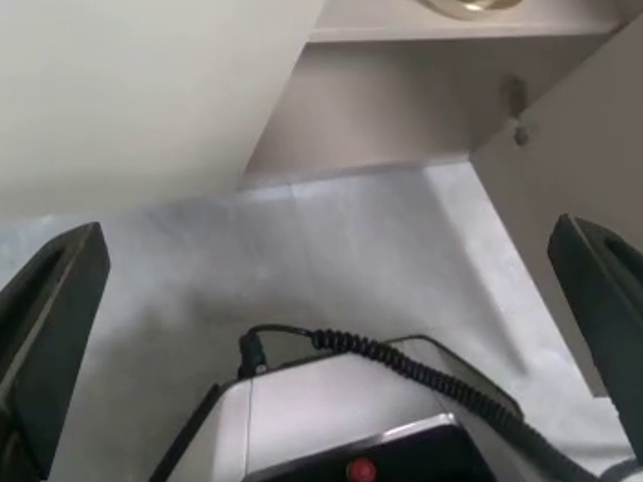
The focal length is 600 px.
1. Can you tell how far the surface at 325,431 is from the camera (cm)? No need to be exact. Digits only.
59
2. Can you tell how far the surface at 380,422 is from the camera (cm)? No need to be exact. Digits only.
61
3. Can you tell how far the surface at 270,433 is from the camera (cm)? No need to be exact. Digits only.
57
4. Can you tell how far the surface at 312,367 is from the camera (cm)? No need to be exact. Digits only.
60
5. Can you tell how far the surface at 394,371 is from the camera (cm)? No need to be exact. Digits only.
63
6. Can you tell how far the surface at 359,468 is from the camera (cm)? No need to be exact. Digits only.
59
